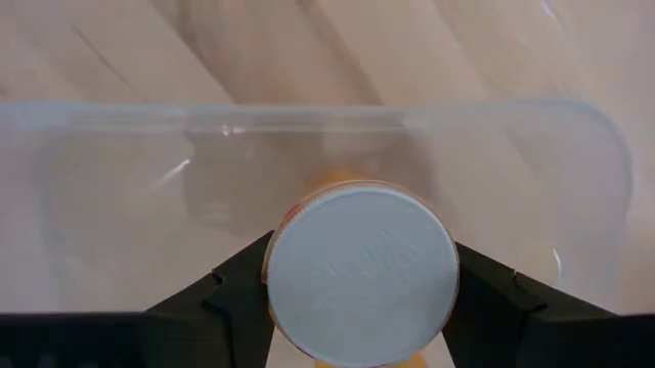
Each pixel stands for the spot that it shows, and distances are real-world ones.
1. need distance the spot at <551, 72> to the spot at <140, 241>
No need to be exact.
About 8 in
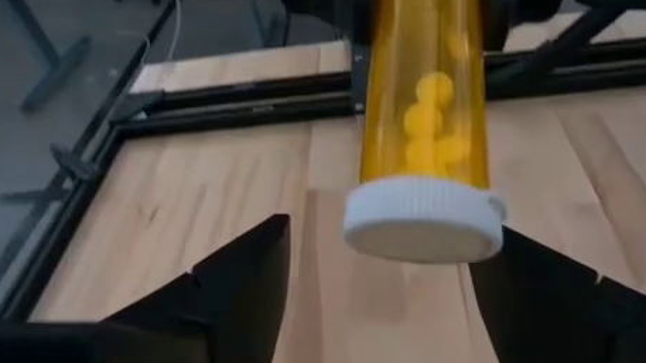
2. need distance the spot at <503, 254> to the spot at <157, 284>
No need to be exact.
About 16 in
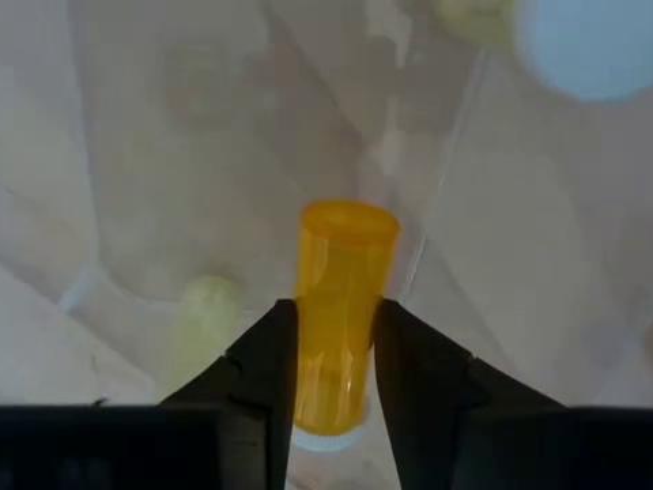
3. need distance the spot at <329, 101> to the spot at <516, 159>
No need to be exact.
About 3 in
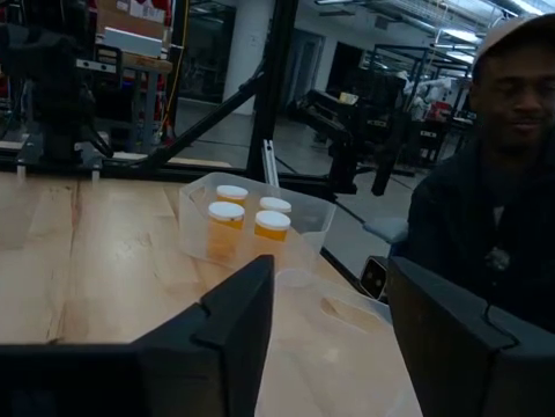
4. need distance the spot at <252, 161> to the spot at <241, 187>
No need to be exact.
About 8 in
